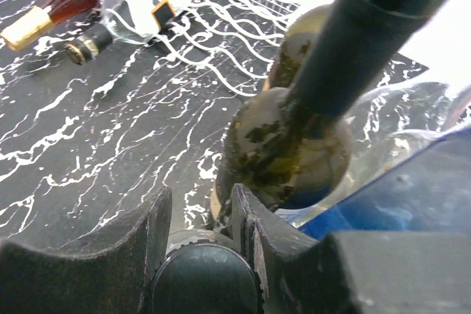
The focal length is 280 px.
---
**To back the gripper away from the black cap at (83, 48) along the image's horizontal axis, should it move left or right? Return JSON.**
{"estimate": "right"}

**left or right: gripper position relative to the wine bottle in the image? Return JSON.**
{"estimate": "right"}

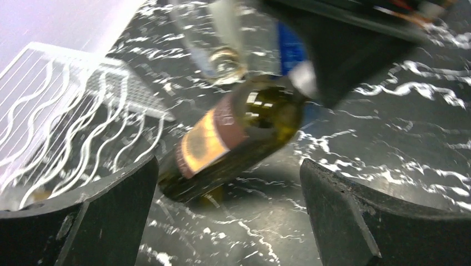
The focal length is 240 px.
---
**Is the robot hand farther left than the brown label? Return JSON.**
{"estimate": false}

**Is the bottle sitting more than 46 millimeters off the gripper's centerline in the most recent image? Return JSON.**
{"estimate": false}

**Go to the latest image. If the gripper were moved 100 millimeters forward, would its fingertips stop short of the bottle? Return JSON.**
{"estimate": false}

